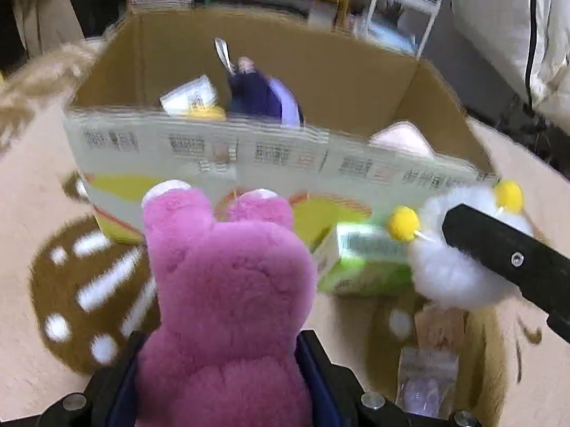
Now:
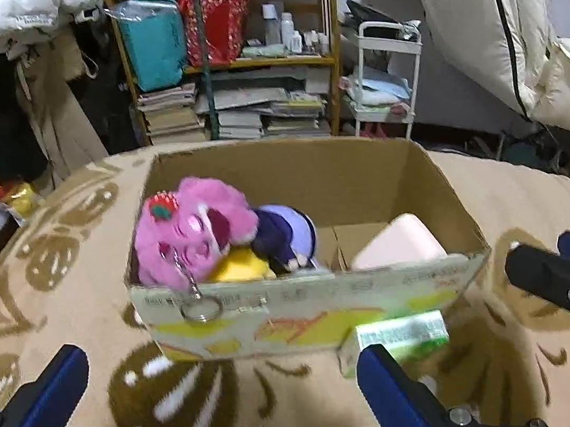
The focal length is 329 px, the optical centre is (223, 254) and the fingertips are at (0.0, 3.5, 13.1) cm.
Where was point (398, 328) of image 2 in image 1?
[384, 239]
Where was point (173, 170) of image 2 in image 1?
[153, 27]
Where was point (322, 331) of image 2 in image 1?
[296, 221]
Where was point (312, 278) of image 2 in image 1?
[299, 135]
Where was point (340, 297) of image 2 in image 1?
[326, 176]
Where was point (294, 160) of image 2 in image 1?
[291, 46]
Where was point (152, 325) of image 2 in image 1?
[89, 179]
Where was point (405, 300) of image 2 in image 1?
[399, 205]
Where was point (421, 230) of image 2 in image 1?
[423, 145]
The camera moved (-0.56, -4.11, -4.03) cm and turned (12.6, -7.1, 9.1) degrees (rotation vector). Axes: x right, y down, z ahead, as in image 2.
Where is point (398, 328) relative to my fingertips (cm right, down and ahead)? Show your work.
Same point in image 1: (384, 239)
Lens distortion: too large to triangulate
Depth by eye ≈ 20.4 cm
Right of the camera ≈ 12.4 cm
Down from the camera ≈ 5.2 cm
Offset = (right, down, depth) - fingertips = (12.4, 5.2, 20.4) - (0.0, 3.5, 13.1) = (12.4, 1.7, 7.3) cm
Is that point where the fingertips would close? no
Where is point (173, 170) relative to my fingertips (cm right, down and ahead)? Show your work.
Same point in image 1: (153, 27)
Lens distortion: too large to triangulate
Depth by eye ≈ 28.3 cm
Right of the camera ≈ -4.4 cm
Down from the camera ≈ -7.5 cm
Offset = (right, down, depth) - fingertips = (-4.4, -7.5, 28.3) - (0.0, 3.5, 13.1) = (-4.4, -11.0, 15.2) cm
Is that point where the fingertips would close? no
